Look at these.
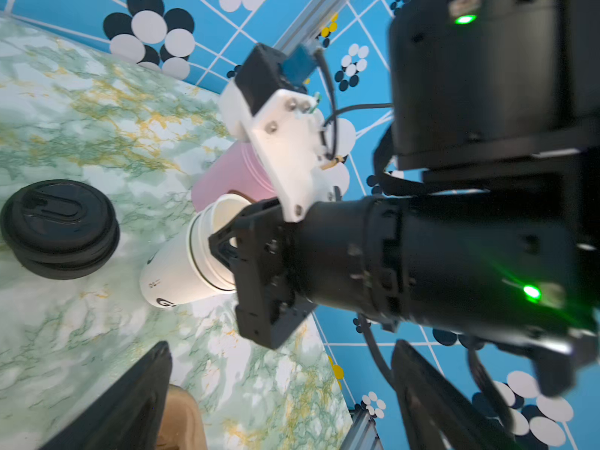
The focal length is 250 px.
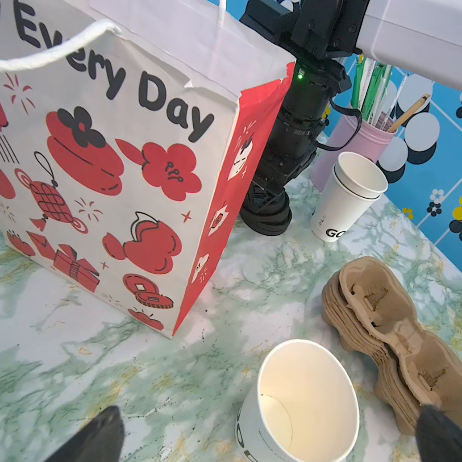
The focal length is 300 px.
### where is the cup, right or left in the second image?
Right.

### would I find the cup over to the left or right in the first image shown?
Left.

